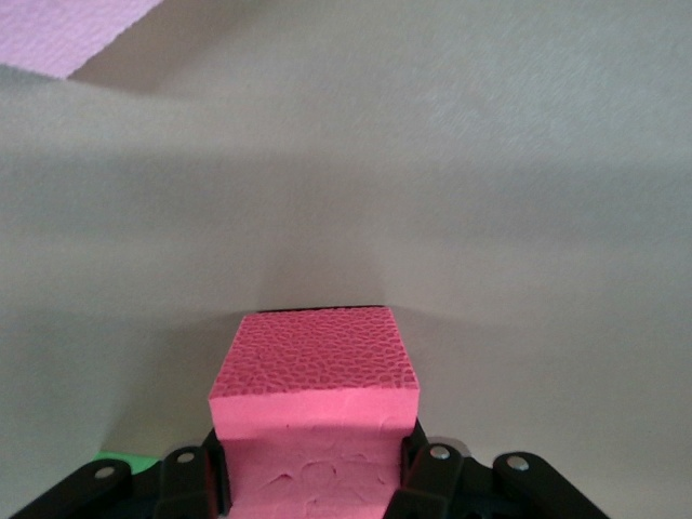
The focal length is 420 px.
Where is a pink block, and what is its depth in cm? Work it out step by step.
Pixel: (314, 399)
Endpoints: (212, 413), (416, 413)
Apparent size = 416 − 212 = 204 px
Physical size ≈ 5.9 cm
Distance = focal length × physical size ÷ apparent size = 420 × 5.9 ÷ 204 = 12.1 cm
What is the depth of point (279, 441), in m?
0.125
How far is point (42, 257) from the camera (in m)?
0.169
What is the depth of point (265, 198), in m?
0.163
